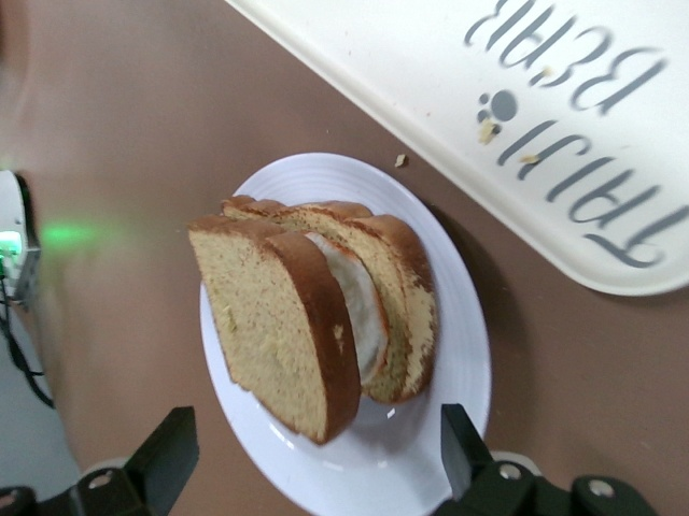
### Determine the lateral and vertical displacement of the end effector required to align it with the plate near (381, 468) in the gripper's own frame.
You'd go 31 millimeters to the right and 66 millimeters down.

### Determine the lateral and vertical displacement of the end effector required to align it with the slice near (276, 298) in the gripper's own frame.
You'd go 21 millimeters to the left and 39 millimeters up.

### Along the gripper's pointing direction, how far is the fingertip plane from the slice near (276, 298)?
About 30 millimeters along the axis.

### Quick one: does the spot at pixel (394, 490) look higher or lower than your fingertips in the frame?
In the frame, the spot at pixel (394, 490) appears lower than the fingertips.

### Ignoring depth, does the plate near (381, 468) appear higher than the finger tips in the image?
No.

